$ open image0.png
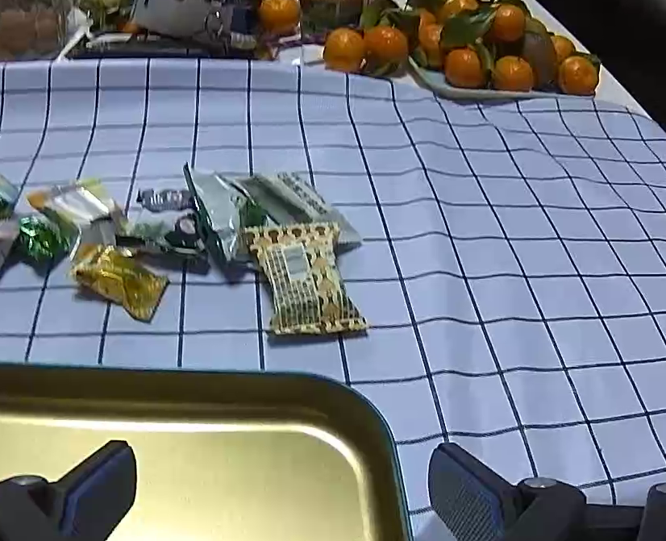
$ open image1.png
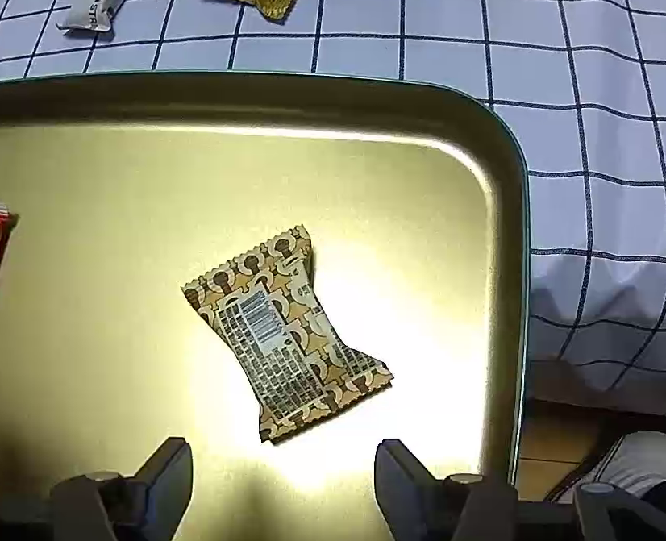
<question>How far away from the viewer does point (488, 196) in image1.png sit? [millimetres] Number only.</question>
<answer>235</answer>
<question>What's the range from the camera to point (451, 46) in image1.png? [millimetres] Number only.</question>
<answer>266</answer>
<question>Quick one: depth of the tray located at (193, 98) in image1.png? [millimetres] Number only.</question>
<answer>241</answer>
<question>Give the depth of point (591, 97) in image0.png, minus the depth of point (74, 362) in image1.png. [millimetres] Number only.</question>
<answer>297</answer>
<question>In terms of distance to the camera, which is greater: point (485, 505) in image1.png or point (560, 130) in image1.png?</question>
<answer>point (560, 130) in image1.png</answer>
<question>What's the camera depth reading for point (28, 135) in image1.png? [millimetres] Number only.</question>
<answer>256</answer>
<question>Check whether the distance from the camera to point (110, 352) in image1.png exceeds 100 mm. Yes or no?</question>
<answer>Yes</answer>
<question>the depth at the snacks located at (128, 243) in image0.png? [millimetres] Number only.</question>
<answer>318</answer>
